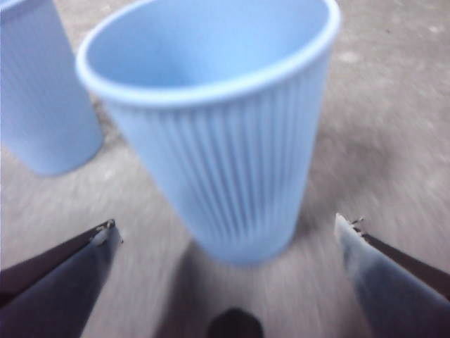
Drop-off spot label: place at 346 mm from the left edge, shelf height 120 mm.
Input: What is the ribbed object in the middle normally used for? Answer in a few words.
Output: Holding drinks
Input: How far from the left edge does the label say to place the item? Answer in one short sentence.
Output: The label says to place it 346 mm from the left edge.
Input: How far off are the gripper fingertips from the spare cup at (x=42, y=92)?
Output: The fingertips are 13.4 cm from the spare cup at (x=42, y=92).
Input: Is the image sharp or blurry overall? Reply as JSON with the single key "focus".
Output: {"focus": "blurry"}
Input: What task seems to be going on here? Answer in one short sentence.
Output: The gripper seems to be reaching to pick up a blue cup.
